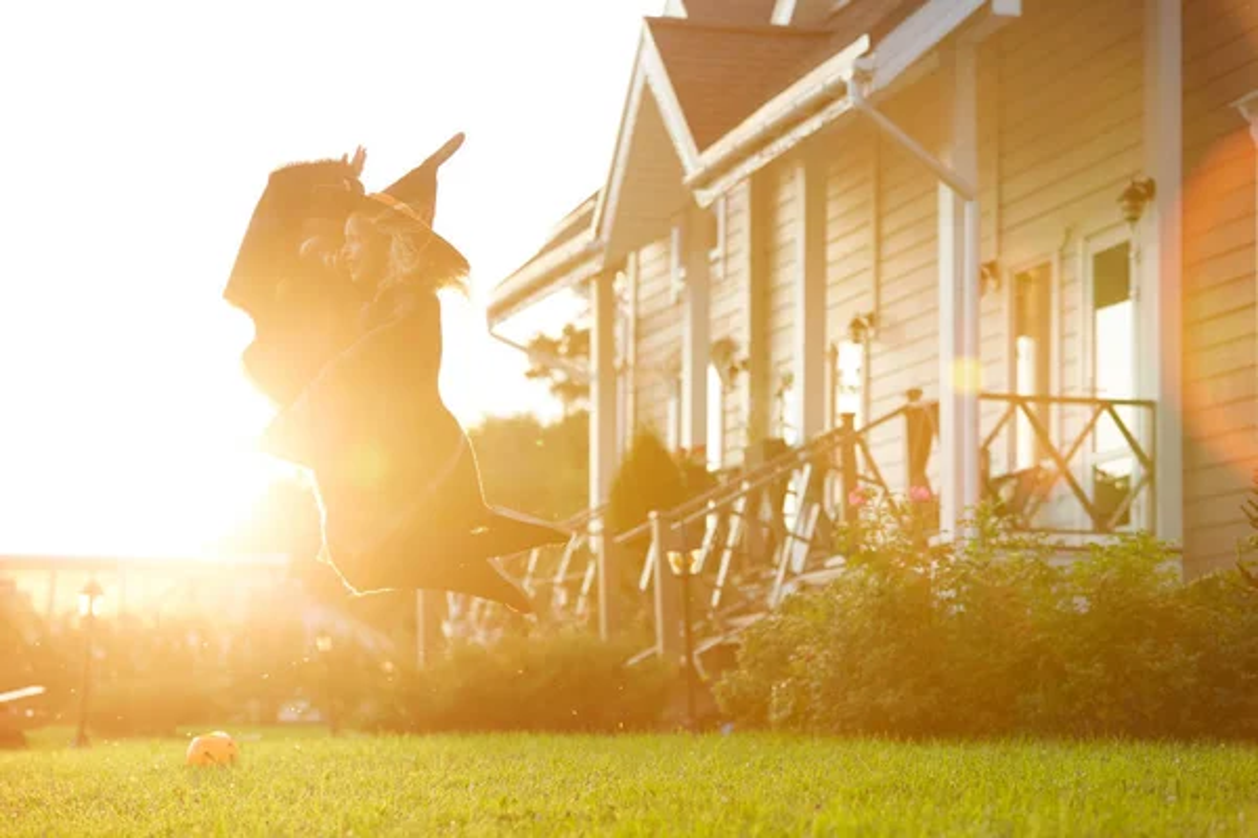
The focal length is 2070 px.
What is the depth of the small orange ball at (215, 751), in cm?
1364.1
